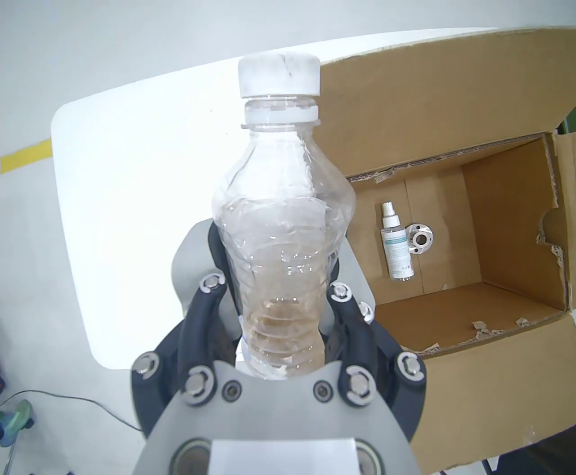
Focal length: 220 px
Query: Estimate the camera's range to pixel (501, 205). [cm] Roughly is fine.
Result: 32 cm from the camera.
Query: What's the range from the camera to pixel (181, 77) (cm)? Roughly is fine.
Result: Somewhere near 40 cm.
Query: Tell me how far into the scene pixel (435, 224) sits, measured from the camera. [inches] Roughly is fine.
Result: Somewhere near 15 in.
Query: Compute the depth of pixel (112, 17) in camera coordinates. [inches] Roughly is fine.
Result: Around 25 in.
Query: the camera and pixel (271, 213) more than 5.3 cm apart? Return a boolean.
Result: true
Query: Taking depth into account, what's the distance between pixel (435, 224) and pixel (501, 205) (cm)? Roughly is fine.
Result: About 10 cm apart.
